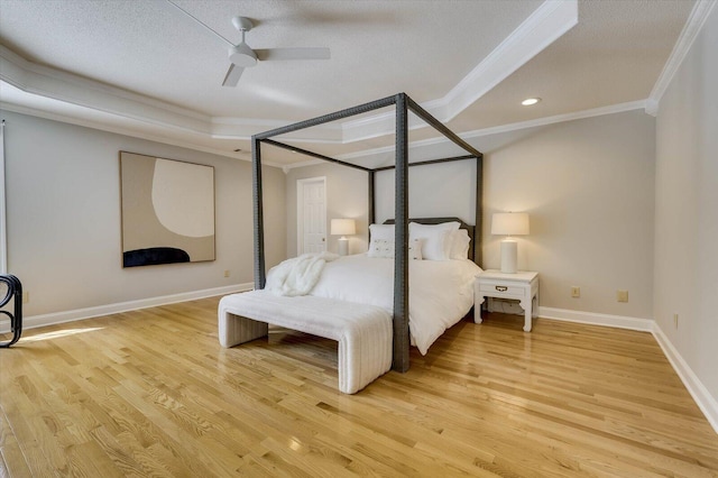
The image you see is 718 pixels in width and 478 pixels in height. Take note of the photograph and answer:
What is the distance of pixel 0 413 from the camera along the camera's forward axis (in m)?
1.85

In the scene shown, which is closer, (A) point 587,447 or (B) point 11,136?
(A) point 587,447

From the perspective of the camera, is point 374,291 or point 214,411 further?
point 374,291

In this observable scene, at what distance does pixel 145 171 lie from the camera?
14.3ft

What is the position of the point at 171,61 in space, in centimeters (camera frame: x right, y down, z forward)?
(-169, -160, 284)

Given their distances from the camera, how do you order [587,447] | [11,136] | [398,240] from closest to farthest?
[587,447] < [398,240] < [11,136]

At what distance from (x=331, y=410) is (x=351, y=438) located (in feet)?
0.94

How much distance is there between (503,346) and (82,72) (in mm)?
4798

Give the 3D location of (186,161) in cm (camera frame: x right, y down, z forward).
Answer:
(-264, -120, 483)

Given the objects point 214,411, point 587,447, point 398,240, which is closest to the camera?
point 587,447

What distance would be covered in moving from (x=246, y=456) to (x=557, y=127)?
4218mm

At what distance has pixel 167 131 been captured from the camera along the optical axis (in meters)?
4.16

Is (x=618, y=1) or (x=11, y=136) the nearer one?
(x=618, y=1)

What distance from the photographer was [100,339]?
3127 millimetres

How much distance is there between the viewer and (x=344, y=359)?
6.74 ft

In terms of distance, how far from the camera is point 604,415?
1786mm

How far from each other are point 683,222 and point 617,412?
1.46 m

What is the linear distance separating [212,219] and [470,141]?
4106mm

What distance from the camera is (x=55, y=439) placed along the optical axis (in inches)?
64.1

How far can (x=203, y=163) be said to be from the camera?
505cm

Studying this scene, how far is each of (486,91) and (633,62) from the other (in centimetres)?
106

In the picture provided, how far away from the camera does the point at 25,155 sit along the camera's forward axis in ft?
11.4

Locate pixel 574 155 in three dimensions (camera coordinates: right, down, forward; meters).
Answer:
(2.42, -0.94, 3.53)
